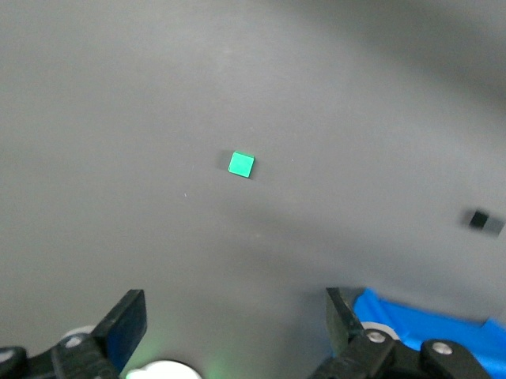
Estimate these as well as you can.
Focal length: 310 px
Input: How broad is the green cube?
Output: approx. 1.5 inches
